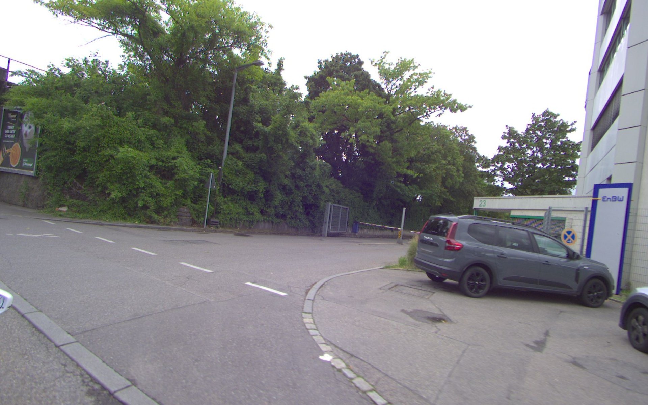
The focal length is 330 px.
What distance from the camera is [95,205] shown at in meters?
13.4

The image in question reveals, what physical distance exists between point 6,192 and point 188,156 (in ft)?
25.1

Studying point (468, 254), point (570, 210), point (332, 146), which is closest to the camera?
point (468, 254)

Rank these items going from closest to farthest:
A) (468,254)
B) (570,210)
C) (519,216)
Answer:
1. (468,254)
2. (570,210)
3. (519,216)

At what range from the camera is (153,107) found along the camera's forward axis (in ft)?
52.3

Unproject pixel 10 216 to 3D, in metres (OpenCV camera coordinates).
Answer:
(-10.87, 0.15, 11.51)

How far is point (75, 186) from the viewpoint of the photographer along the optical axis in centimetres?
1345

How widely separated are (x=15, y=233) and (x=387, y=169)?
25.6 metres

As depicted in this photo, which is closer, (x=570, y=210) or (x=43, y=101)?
(x=43, y=101)

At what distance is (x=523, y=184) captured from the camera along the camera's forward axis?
98.1 ft

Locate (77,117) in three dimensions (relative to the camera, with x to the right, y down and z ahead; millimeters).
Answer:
(-10137, -3709, 13601)

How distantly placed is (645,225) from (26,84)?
24205mm

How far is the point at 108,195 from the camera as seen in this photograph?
45.7 feet

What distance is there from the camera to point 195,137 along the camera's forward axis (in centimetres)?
1850

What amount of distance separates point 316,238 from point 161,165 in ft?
30.5

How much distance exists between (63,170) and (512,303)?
1618 centimetres

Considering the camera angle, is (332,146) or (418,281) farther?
(332,146)

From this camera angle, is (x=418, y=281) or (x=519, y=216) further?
(x=519, y=216)

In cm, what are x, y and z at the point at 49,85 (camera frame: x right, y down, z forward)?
(-1139, -501, 1374)

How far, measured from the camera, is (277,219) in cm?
2058

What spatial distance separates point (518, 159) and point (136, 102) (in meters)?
29.2

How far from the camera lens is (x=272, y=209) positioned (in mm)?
19774

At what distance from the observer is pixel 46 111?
1317 centimetres
